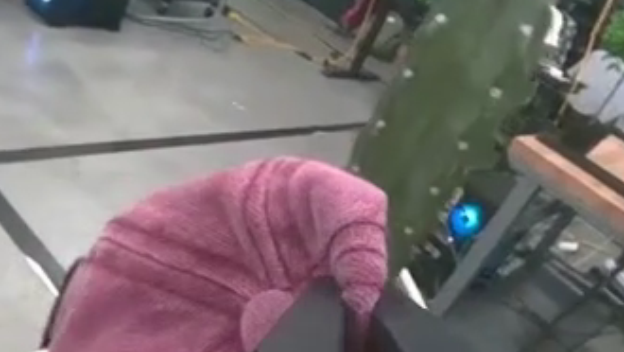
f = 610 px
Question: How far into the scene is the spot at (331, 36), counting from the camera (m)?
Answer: 5.21 m

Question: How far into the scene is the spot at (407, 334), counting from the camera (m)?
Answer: 0.08 m

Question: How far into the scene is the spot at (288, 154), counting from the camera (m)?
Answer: 3.05 m

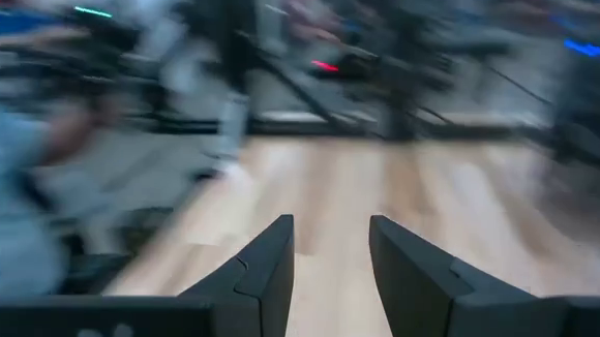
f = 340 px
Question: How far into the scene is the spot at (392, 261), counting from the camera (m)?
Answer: 0.08 m

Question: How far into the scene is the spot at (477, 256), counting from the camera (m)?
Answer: 0.41 m

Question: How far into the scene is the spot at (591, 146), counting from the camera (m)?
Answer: 0.38 m

